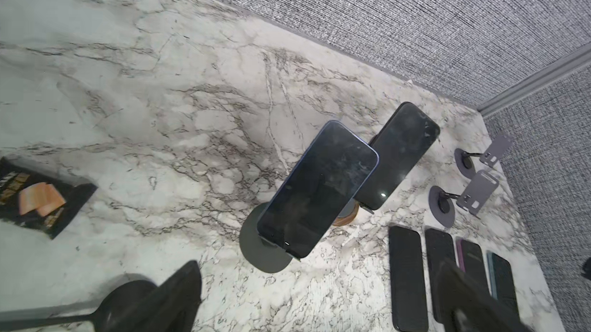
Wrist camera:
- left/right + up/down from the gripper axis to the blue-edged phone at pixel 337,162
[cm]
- It's 2.4 cm to the right and 4.7 cm down.
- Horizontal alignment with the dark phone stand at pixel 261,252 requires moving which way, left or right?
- From what I can see, left.
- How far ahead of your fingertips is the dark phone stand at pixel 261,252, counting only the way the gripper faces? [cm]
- Close to 14.9 cm.
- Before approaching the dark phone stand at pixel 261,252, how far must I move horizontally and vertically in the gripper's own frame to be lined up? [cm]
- To line the gripper up with the dark phone stand at pixel 261,252 in its own frame, it should move 6.9 cm to the left and 17.7 cm down.
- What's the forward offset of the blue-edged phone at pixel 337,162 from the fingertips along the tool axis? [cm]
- Close to 14.7 cm.
